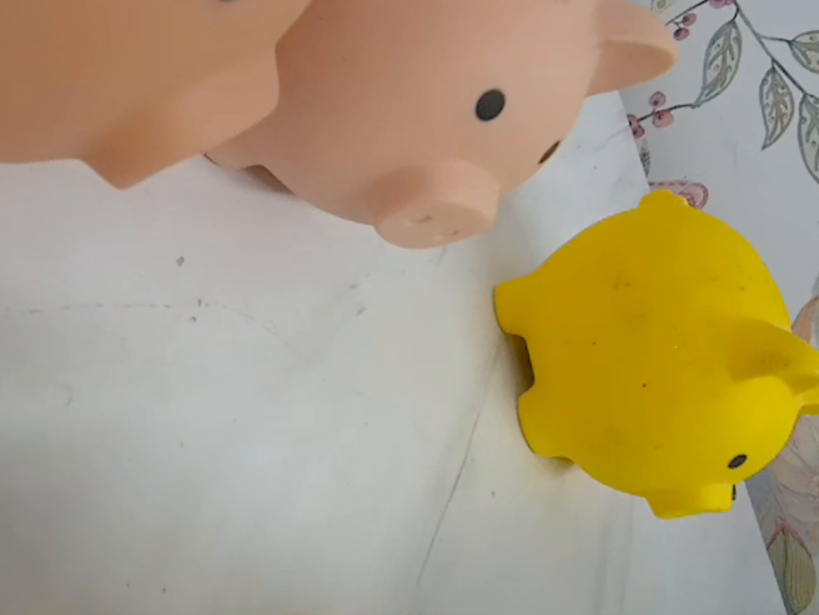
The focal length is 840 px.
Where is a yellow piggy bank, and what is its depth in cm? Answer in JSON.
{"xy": [677, 380], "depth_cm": 30.2}
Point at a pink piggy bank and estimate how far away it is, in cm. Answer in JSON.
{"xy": [445, 56], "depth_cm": 18.2}
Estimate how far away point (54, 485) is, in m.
0.158
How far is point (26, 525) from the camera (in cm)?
15.1
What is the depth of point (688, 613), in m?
0.451
